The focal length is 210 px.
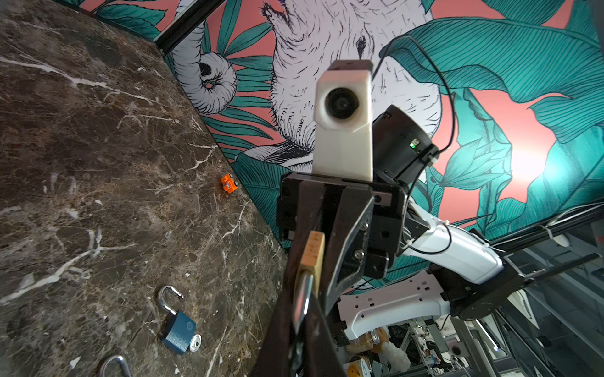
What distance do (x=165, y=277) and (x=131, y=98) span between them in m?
0.324

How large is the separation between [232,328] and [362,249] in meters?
0.337

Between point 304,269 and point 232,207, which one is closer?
point 304,269

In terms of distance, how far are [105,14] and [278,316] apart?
2.288ft

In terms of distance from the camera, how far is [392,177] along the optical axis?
8.70 inches

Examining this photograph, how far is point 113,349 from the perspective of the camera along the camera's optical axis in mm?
226

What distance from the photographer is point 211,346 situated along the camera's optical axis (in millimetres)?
324

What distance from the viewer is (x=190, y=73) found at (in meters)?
0.658

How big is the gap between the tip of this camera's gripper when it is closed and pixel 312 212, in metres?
0.056

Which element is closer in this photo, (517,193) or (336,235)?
(336,235)

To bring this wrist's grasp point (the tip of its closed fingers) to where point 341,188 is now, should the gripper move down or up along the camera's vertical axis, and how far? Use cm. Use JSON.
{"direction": "up", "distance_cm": 4.6}

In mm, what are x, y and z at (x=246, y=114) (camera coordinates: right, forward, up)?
(-154, 668, 198)

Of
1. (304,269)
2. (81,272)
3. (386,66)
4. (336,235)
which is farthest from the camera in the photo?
(386,66)

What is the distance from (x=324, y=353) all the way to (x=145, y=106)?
0.523 metres

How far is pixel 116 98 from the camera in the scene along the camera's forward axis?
1.245 ft

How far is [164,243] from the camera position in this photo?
0.335 metres

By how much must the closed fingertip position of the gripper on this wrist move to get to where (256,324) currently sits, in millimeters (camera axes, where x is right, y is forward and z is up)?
(-79, 334, -218)

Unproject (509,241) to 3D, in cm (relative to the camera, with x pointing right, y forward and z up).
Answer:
(66.0, 65.1, -17.3)

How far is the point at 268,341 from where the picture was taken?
0.066 meters

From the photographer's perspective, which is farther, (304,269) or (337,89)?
(337,89)

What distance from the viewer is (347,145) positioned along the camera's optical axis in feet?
0.514

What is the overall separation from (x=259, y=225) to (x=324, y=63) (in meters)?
0.475

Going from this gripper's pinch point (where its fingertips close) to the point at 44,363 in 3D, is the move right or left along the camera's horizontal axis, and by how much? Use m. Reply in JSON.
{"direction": "left", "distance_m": 0.218}

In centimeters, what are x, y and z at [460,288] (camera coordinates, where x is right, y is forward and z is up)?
(28.2, 36.1, -17.1)

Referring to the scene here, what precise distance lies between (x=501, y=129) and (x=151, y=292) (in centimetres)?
85.9

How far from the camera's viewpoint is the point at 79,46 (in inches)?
14.16

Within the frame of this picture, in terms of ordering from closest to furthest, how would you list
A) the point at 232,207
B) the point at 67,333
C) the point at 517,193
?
the point at 67,333, the point at 232,207, the point at 517,193
